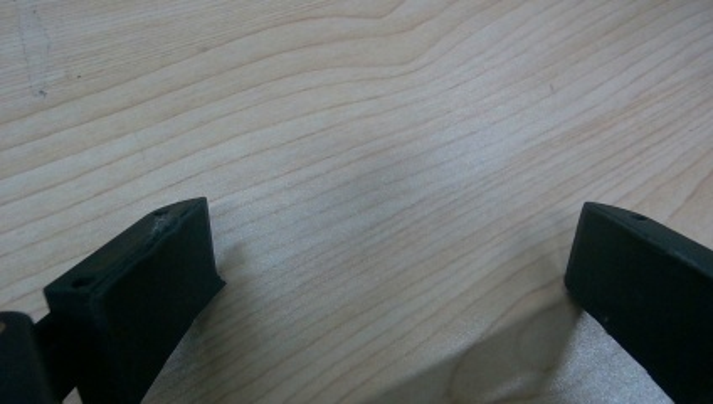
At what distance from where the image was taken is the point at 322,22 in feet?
0.447

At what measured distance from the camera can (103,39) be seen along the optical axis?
132mm

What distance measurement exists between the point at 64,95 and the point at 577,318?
6.71 inches

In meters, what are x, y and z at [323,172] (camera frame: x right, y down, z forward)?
(-0.010, -0.009, 0.110)

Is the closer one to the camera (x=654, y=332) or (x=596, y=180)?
(x=654, y=332)

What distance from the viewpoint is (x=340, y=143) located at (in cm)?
11.4

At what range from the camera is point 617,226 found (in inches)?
2.75

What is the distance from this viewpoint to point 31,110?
0.390ft

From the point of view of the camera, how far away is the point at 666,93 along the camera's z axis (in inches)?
4.84

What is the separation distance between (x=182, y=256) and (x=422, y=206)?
0.209 feet

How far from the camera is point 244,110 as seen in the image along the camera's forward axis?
0.119 meters

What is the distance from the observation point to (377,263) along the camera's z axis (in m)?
0.098

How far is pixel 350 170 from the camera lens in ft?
0.361

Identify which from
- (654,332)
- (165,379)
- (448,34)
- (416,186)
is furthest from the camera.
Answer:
(448,34)

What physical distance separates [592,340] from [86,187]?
0.476ft

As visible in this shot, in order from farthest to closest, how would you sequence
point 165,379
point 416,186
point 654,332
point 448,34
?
point 448,34 → point 416,186 → point 165,379 → point 654,332

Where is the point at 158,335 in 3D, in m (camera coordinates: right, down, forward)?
(-0.036, 0.024, 0.065)

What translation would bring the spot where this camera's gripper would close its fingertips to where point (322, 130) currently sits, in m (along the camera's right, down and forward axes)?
(-0.021, -0.030, 0.003)

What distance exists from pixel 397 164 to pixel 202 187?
0.192ft

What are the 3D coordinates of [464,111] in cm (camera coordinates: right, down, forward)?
(3.5, -3.0, 11.9)

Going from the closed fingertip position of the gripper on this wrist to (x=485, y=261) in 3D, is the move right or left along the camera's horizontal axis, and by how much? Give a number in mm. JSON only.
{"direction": "right", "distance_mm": 25}

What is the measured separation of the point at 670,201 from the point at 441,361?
0.273 ft

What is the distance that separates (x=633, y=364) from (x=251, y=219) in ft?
0.341

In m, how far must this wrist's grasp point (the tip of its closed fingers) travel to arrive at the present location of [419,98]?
0.044

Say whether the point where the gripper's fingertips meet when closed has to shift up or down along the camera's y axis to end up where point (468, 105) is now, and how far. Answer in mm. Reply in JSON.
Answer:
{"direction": "up", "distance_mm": 40}

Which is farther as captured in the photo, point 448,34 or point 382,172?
point 448,34

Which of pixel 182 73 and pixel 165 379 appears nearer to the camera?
pixel 165 379
